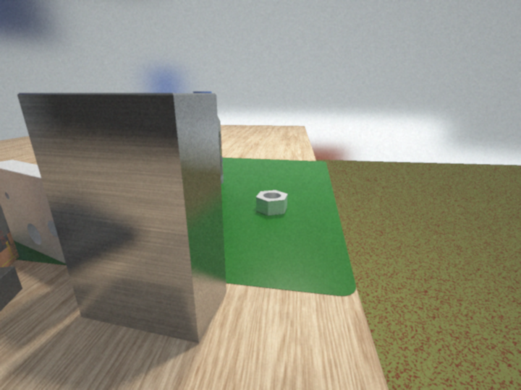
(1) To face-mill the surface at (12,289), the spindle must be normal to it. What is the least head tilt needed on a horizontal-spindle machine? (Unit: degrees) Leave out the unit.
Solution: 0
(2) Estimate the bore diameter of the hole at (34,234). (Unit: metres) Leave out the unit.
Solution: 0.02
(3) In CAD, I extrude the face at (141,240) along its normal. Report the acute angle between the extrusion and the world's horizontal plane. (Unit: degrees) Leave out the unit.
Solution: 0
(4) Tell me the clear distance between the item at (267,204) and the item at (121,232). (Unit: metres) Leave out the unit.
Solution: 0.15
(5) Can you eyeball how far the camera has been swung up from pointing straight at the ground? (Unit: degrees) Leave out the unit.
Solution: 70
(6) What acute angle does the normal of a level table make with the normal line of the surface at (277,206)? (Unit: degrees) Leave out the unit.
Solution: 90
